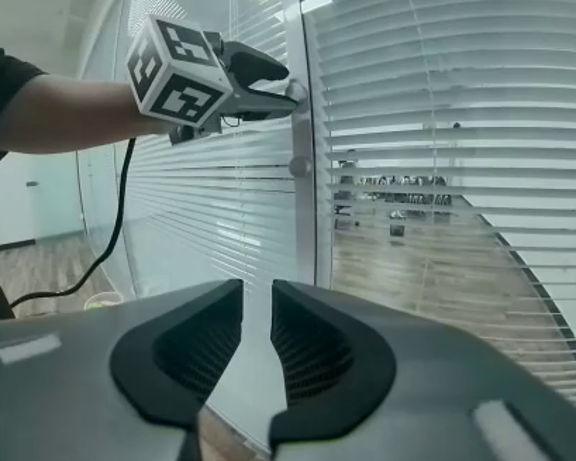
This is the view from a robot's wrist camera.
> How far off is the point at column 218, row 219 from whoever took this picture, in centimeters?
Around 44cm.
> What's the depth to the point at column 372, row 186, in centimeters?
I'd estimate 28cm.
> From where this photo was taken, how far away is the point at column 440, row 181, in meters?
That's 0.24m.
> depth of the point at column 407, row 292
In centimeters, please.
30cm from the camera.
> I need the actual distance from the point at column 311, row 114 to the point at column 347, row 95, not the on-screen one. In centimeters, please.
roughly 6cm
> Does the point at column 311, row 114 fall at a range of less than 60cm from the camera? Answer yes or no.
Yes
